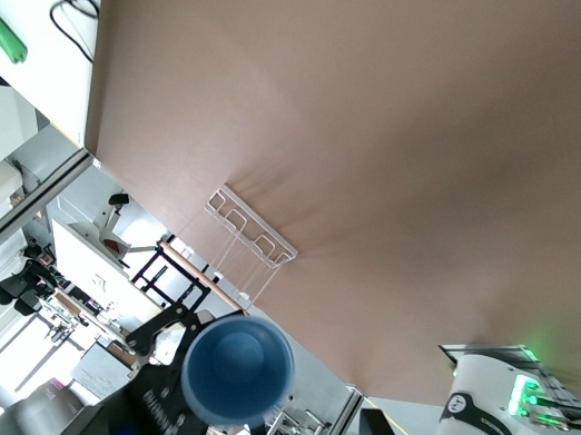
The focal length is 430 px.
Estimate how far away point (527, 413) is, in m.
0.79
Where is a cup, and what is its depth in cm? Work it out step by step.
Pixel: (238, 369)
Edge pixels: (181, 370), (294, 370)
Size in pixels = 294 - 181 = 113 px
Physical size ≈ 7.3 cm
Depth = focal length · physical size / size in pixels = 430 · 7.3 / 113 = 27.8 cm
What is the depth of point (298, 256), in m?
1.00
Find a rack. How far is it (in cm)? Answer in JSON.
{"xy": [243, 243], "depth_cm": 109.4}
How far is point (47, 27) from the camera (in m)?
0.88
